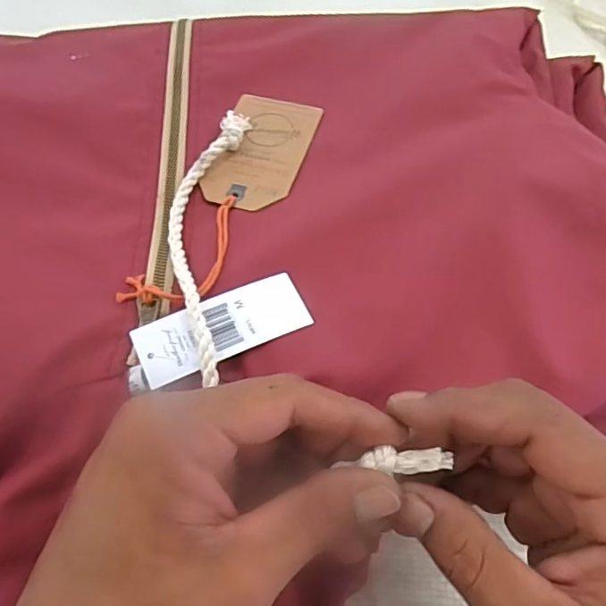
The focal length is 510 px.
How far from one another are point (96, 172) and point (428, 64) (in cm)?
22.6

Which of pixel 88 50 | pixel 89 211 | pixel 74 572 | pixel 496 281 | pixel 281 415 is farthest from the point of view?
pixel 88 50

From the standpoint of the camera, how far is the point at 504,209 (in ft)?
0.849

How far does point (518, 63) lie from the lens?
35.0cm

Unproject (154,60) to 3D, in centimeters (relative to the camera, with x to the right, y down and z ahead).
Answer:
(-10.5, -17.1, 35.9)

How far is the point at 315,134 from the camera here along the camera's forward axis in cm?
33.1

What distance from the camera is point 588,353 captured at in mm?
236

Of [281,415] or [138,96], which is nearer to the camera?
[281,415]

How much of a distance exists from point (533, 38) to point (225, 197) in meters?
0.271

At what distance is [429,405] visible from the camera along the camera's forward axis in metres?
0.171

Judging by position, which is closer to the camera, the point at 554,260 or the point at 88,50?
the point at 554,260

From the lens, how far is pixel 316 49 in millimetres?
366

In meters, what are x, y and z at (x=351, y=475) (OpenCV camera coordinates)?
(0.016, 0.056, 0.166)

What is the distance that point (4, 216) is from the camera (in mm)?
274

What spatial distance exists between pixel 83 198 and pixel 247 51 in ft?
0.549

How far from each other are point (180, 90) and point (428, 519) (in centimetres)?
30.8

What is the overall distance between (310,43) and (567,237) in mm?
231

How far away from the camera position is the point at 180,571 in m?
0.140

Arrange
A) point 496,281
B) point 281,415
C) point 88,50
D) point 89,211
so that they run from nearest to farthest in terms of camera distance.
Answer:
point 281,415
point 496,281
point 89,211
point 88,50

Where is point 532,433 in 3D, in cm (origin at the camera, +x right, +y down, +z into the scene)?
(7.0, 4.0, 15.5)

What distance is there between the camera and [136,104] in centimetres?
33.9

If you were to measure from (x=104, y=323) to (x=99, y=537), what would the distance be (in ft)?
0.430

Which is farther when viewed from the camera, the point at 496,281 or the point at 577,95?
the point at 577,95
